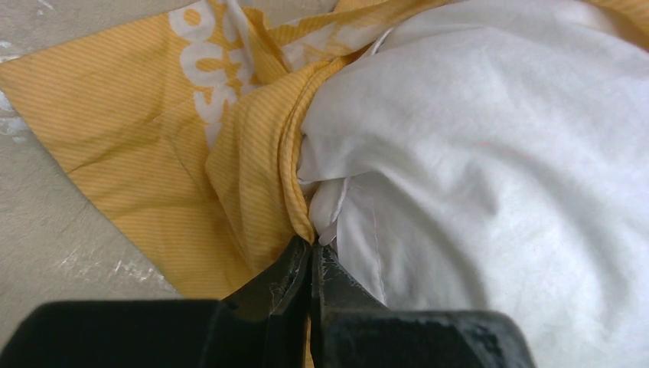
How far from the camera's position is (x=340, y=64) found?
0.148 m

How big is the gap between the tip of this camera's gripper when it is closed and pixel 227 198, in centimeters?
4.5

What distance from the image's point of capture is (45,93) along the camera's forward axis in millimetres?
147

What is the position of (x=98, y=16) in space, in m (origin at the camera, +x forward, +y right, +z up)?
(0.156, -0.111, 0.082)

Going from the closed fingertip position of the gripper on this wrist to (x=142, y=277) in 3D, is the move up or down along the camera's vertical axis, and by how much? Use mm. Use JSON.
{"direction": "down", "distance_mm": 28}

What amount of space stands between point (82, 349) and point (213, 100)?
170 mm

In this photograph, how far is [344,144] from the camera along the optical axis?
0.396ft

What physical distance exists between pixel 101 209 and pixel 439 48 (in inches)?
6.93

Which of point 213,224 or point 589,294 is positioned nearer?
point 589,294

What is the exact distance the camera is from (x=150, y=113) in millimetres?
174

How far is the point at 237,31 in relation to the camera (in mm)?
179

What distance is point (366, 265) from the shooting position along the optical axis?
11.7cm

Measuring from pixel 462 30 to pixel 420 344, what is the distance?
0.128 metres

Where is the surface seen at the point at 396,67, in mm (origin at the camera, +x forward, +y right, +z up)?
(125, 26, 46)

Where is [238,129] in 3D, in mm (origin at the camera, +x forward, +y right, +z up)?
(143, -40, 25)

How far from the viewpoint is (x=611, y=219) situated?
107 millimetres

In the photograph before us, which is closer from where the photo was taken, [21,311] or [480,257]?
[480,257]

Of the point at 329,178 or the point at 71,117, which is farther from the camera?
the point at 71,117

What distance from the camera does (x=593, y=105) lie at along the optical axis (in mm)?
111

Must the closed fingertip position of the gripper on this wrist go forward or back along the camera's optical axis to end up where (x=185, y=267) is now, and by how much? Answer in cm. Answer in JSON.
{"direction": "forward", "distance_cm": 4.4}

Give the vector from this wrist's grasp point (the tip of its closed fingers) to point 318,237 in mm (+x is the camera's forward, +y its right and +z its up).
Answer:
(-14, 3, 5)

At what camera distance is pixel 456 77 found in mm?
116

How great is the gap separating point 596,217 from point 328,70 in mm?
114

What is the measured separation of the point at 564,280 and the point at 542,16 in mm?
97

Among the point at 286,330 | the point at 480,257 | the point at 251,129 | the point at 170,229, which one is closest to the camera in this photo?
the point at 286,330

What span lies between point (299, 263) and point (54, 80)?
14.3 cm

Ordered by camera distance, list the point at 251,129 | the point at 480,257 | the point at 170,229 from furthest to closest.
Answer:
the point at 170,229, the point at 251,129, the point at 480,257
